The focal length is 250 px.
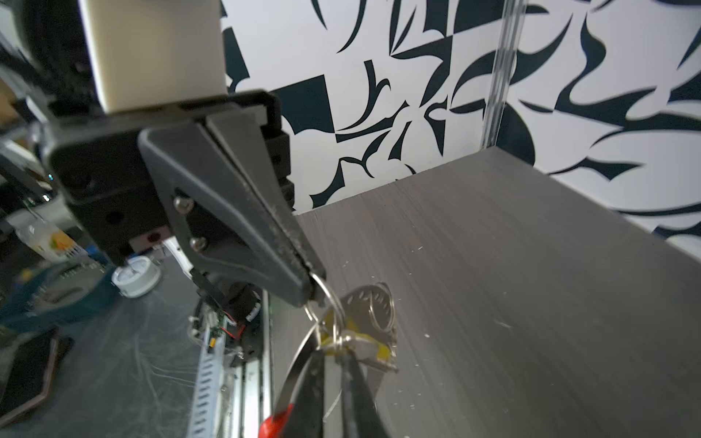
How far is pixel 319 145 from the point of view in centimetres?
67.3

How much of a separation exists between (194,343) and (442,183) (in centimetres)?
67.1

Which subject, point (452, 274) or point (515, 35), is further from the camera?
point (515, 35)

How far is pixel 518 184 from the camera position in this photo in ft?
1.96

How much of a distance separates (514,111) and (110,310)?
113.4cm

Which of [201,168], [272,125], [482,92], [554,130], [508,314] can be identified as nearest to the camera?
[201,168]

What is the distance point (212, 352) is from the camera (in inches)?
17.43

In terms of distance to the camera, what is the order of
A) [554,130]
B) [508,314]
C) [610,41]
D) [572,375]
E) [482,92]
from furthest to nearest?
[482,92], [554,130], [610,41], [508,314], [572,375]

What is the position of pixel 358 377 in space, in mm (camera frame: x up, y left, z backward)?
(-44, -8, -74)

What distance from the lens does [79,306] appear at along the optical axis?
0.54 meters

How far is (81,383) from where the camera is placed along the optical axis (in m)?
0.45

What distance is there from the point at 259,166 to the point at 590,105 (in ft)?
2.37

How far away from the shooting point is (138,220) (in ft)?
0.35

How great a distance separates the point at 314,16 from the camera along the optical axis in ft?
1.68

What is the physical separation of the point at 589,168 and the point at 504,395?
0.52 metres

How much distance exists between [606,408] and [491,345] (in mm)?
122

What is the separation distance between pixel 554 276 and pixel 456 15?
57.1 centimetres

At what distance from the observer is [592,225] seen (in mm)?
477

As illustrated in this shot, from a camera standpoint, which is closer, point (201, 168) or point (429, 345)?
point (201, 168)

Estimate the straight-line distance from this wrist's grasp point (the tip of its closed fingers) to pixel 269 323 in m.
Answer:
0.41

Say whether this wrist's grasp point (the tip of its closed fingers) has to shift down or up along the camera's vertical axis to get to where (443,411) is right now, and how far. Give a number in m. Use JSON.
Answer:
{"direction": "down", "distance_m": 0.185}

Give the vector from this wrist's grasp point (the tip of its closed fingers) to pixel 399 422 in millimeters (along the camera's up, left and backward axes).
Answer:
(-199, -88, -229)

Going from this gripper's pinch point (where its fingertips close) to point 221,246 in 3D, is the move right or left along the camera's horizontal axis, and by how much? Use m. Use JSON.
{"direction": "left", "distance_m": 0.052}

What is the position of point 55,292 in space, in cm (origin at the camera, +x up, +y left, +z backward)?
(-16.2, 68.1, -59.6)

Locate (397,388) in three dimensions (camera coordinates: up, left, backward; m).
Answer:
(-0.225, -0.091, -0.351)

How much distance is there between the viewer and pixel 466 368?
351mm

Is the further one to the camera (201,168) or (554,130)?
(554,130)
